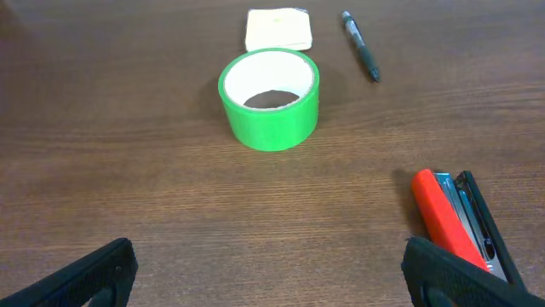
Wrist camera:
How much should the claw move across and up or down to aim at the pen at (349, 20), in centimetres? For the TCP to aim directly at the pen at (349, 20), the required in-plane correction is 9.7 centimeters to the right and 7.1 centimeters up.
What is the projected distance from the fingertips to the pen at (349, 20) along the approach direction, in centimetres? To be level with the pen at (349, 20), the gripper must still advance 32.2 centimeters.
